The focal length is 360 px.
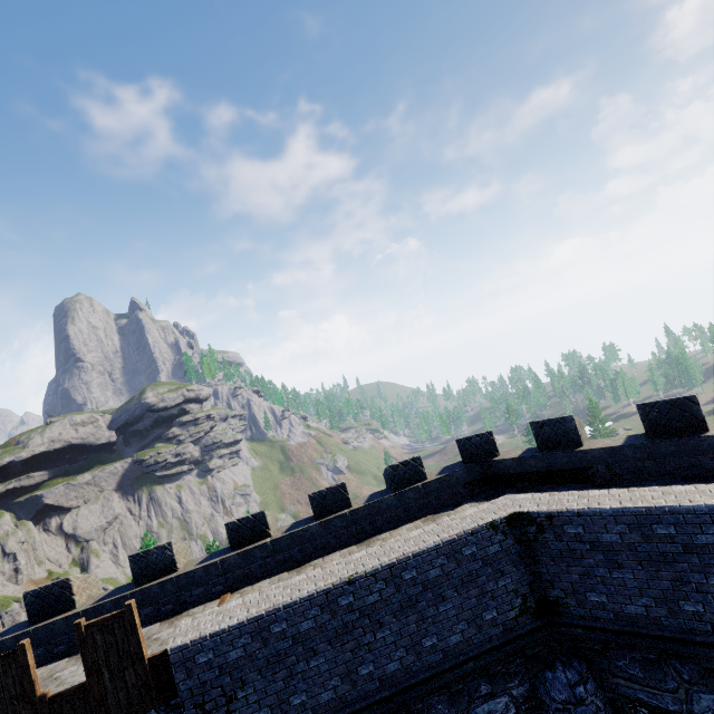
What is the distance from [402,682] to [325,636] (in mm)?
1994

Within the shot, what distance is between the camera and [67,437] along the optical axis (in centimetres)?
7581

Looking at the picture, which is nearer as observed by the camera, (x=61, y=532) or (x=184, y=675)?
(x=184, y=675)

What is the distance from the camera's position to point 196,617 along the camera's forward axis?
8.20m

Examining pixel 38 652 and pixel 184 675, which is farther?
pixel 38 652

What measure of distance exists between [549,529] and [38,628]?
14415mm

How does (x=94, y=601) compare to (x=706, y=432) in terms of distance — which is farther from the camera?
(x=94, y=601)

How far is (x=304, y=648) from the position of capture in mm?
7660

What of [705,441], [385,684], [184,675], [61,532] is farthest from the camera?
[61,532]

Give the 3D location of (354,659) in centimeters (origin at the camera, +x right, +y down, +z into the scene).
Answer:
(-6, 659, 777)

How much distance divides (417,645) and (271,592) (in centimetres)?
348

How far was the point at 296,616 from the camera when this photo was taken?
7.71m

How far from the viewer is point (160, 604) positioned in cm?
1090

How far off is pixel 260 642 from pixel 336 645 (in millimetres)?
1623

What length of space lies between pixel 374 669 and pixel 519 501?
5045 mm

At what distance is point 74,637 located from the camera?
34.4 feet

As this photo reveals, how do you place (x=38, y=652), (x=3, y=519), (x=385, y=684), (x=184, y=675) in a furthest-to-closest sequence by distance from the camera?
(x=3, y=519) > (x=38, y=652) > (x=385, y=684) > (x=184, y=675)

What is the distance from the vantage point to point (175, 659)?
24.0 ft

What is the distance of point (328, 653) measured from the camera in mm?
7715

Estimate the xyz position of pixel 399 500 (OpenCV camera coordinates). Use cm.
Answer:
(149, 497, 1238)

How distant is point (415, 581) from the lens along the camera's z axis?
8.12 metres

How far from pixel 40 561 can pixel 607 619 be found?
8815 cm

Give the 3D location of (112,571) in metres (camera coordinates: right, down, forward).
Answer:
(-46.56, 40.83, 67.88)
